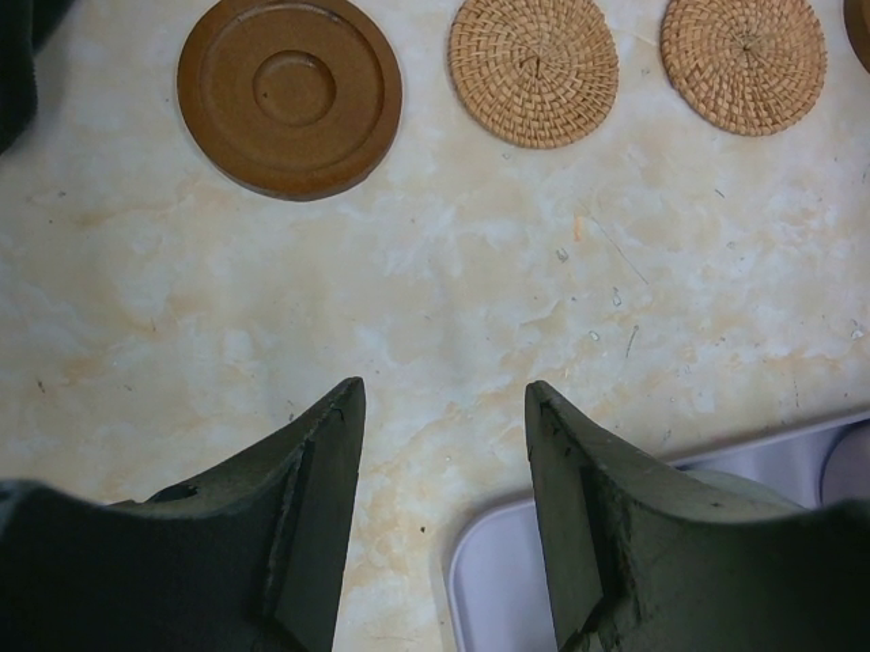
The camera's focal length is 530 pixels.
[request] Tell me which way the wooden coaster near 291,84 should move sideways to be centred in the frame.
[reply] right
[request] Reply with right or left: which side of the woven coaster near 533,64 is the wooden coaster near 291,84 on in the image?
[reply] left
